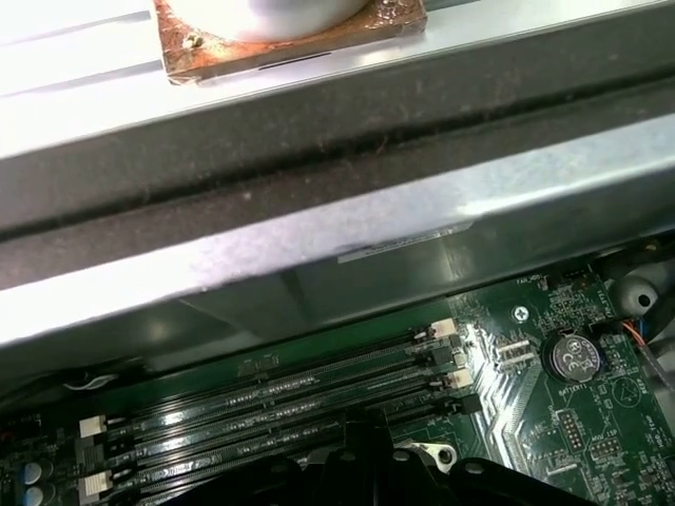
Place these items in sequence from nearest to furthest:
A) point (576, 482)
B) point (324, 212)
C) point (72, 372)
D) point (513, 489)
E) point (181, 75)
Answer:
1. point (324, 212)
2. point (513, 489)
3. point (72, 372)
4. point (576, 482)
5. point (181, 75)

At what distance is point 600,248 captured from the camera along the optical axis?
0.624 feet

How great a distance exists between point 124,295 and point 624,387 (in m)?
0.210

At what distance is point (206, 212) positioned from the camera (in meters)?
0.041

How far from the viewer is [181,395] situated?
0.584ft

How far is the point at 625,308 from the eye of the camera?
203mm

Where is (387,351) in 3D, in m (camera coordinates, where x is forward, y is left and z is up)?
(0.181, -0.022, -0.040)

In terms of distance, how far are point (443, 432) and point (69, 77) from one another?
284mm

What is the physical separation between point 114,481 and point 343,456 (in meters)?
0.112

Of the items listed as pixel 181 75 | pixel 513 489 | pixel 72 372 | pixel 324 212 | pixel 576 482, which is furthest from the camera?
pixel 181 75

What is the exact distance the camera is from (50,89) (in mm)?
246

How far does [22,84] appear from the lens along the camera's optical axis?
24.7 centimetres

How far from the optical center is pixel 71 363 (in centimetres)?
13.9

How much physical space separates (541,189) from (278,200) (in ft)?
0.088

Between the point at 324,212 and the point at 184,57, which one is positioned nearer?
the point at 324,212

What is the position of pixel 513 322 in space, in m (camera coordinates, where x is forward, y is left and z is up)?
(0.188, -0.080, -0.029)

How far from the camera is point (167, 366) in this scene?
7.03 inches

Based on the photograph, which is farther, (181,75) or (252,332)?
(181,75)

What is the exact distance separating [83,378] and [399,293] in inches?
4.89

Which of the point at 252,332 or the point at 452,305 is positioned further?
the point at 452,305

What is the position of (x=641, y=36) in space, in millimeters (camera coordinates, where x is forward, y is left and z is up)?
(45, -34, 24)

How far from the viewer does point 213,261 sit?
1.59 inches
